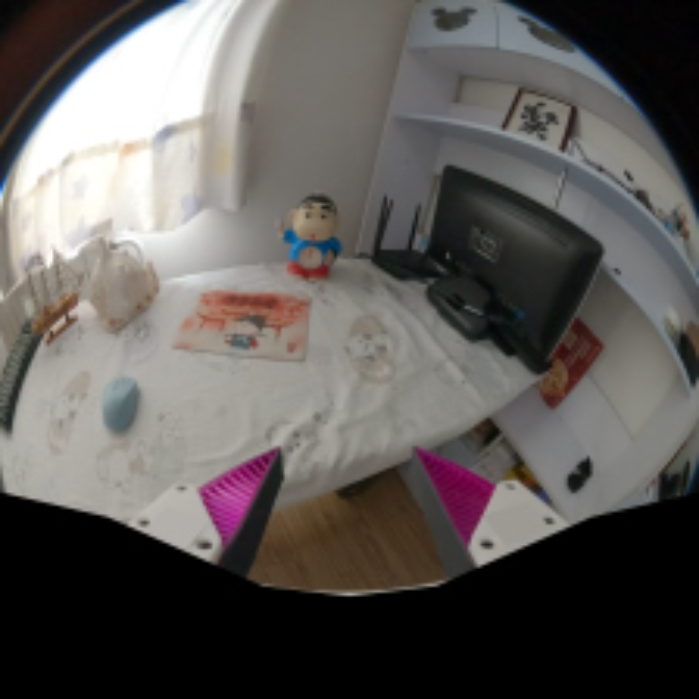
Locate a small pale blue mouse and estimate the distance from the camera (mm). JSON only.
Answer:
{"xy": [123, 404], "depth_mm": 289}

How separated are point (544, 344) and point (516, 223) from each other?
299mm

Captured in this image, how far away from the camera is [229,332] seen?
49.0cm

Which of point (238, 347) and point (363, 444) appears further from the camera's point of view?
point (238, 347)

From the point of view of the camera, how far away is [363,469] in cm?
37.3

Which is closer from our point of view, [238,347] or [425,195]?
[238,347]

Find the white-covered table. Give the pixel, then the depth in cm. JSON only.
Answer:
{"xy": [313, 407], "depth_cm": 41.3}

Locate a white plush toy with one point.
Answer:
(120,282)

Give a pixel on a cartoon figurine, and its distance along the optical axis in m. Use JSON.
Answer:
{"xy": [313, 232], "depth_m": 0.582}

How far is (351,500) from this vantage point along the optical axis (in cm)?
106.9

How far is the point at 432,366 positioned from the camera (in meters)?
0.54

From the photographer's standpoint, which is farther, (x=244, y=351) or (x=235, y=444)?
(x=244, y=351)

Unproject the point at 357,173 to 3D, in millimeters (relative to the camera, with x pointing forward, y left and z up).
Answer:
(830, -27, 625)

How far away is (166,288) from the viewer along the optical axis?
551 millimetres

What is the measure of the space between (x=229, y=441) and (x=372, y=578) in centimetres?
97.1

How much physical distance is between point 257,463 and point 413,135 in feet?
3.63

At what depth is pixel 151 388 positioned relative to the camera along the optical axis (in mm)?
357

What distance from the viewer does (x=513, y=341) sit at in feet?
2.02

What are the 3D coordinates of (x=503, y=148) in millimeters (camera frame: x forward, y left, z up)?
(579, -496, 644)

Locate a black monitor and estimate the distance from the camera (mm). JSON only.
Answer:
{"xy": [516, 251], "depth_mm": 528}

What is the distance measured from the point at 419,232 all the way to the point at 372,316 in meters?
0.67

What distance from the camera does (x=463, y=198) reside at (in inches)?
24.16
